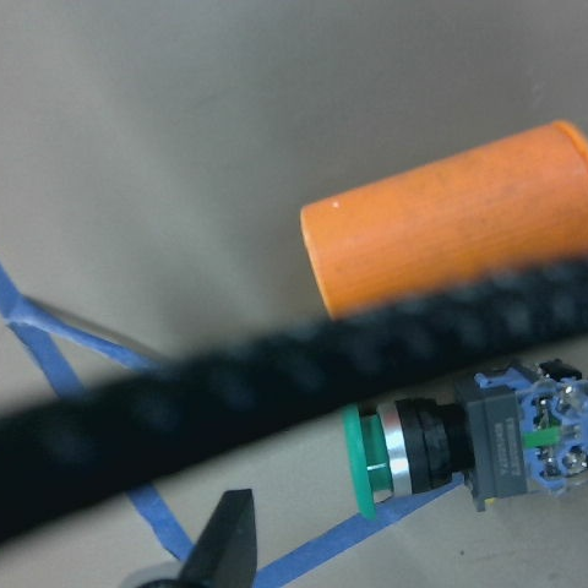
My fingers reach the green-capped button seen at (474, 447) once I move 1.6 centimetres to the right, 1.1 centimetres up and 1.2 centimetres forward.
